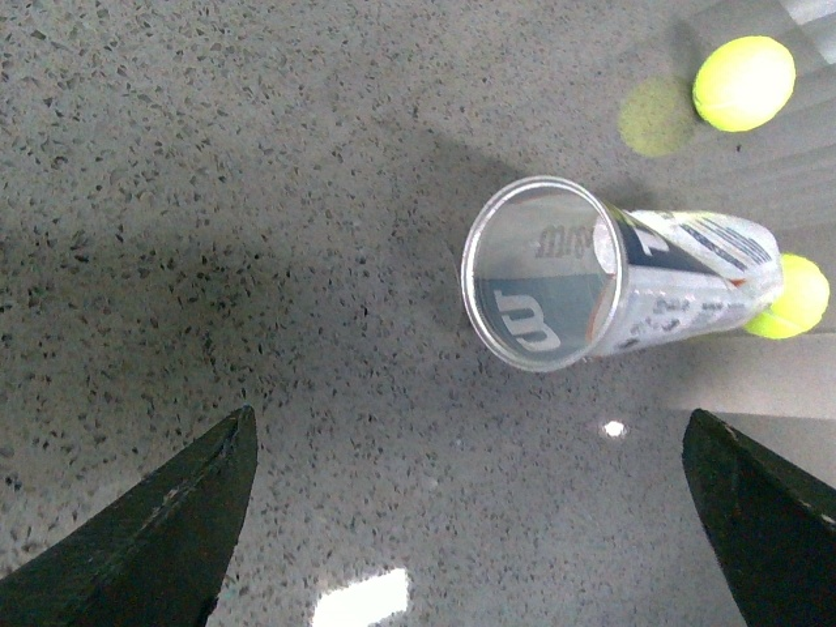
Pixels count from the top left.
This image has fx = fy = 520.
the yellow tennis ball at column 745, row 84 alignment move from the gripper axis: 232 mm to the right, 31 mm up
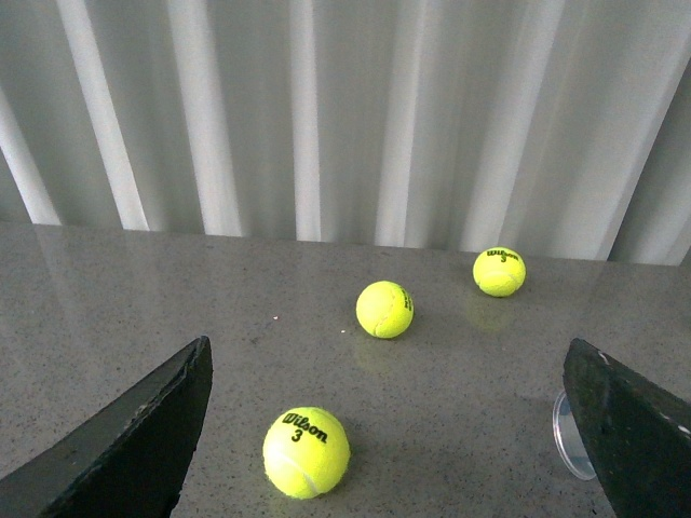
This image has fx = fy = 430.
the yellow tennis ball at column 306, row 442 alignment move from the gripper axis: 38 mm to the left, 211 mm down
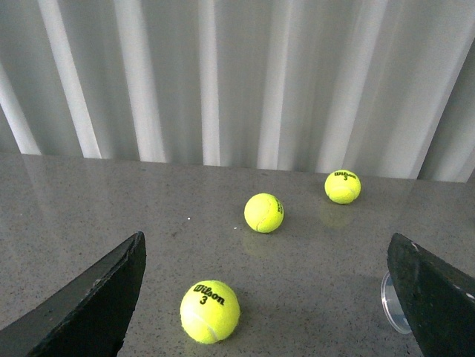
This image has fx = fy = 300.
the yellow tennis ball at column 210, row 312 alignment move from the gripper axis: 38 mm to the left, 214 mm down
